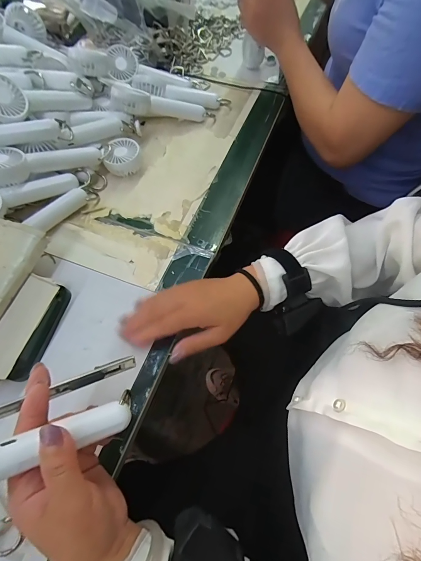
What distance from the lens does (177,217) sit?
44.4 centimetres

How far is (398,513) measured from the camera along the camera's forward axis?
168 mm

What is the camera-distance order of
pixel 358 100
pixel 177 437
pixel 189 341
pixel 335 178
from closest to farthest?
pixel 189 341, pixel 358 100, pixel 335 178, pixel 177 437

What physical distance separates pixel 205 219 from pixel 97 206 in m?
0.158

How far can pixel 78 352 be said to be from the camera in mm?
362

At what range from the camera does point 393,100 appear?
373 mm

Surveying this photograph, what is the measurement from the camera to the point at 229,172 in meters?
0.487

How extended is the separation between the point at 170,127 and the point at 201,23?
1.031 feet

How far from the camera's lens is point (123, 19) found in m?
0.560

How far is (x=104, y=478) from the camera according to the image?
0.887 ft

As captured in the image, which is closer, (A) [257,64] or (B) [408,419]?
(B) [408,419]

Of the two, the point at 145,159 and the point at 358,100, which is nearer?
the point at 358,100

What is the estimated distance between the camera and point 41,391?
0.247 meters

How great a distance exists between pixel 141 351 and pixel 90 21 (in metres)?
0.593

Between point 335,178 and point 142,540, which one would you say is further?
point 335,178

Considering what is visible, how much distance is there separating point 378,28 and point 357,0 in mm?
68

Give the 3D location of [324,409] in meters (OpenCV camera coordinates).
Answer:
(0.097, 0.110, 0.247)

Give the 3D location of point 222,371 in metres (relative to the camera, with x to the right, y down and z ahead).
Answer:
(0.038, 0.268, 0.871)

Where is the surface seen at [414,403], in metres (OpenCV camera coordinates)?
(0.142, 0.086, 0.197)

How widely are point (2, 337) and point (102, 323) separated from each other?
3.96 inches

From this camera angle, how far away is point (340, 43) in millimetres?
436

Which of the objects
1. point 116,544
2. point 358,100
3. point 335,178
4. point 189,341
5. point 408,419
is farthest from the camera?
point 335,178

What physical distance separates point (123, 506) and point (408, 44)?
560mm
